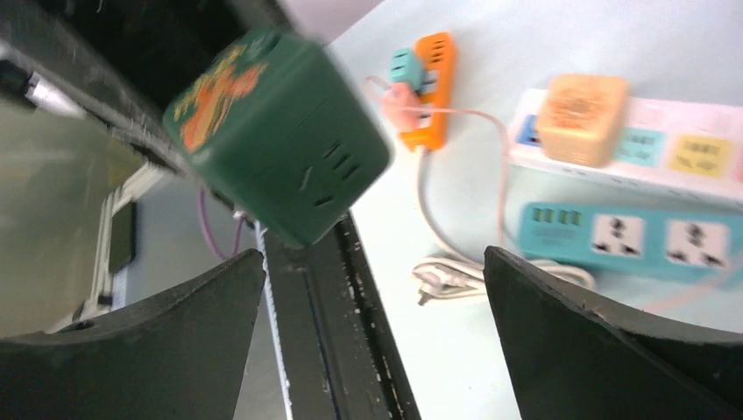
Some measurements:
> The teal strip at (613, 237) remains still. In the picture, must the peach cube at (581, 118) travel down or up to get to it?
down
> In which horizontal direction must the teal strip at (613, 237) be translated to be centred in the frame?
left
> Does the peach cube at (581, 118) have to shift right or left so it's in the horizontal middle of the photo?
left
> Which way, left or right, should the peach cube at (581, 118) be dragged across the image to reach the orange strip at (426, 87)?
left
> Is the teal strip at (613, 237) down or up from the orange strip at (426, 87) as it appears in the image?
down
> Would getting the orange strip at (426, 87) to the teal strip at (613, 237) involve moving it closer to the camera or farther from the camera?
closer
